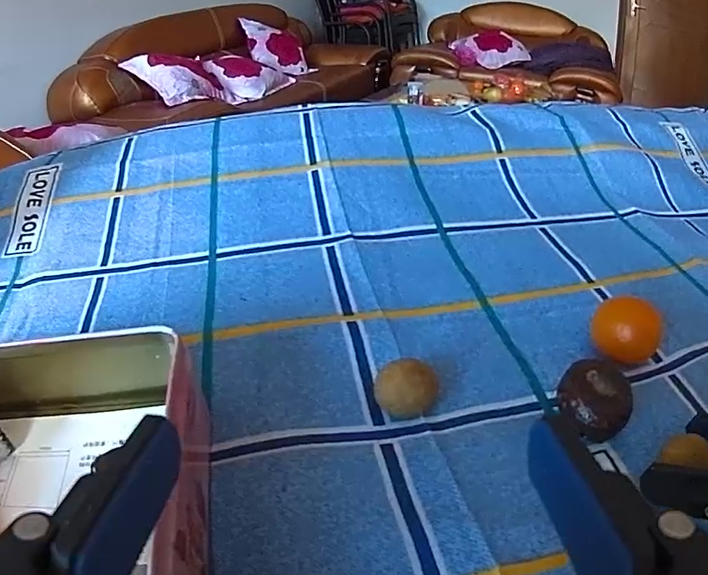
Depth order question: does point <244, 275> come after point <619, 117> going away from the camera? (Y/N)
N
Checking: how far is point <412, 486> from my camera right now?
18.8 centimetres
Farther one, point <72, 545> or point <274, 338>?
point <274, 338>
